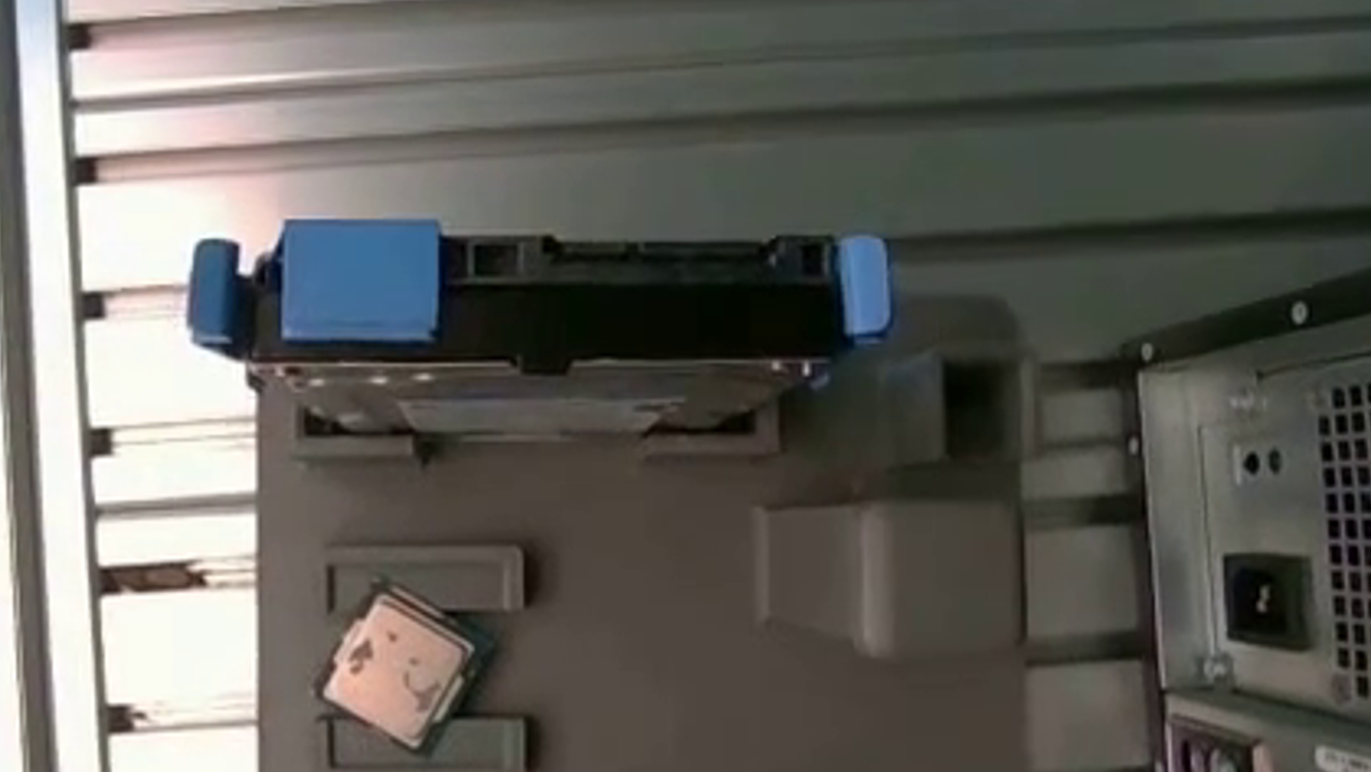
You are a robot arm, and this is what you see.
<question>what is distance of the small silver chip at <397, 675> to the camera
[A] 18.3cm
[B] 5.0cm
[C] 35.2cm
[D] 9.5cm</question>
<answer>C</answer>
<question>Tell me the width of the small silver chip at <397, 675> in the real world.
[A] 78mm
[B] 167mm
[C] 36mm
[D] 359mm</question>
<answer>C</answer>
